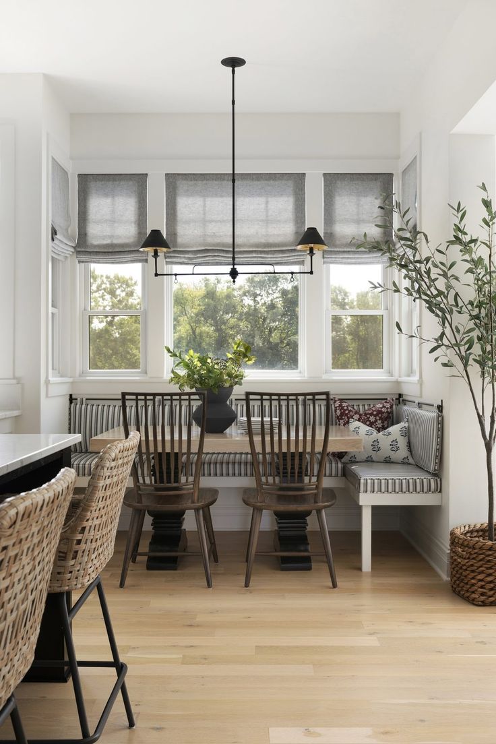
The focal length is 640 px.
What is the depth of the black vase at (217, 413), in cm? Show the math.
Edge pixels: (219, 388), (219, 433)
True size: about 27.2 cm
Size in the image = 433 - 388 = 45 px
Depth = focal length * true size / size in the image = 640 * 27.2 / 45 = 386.8 cm
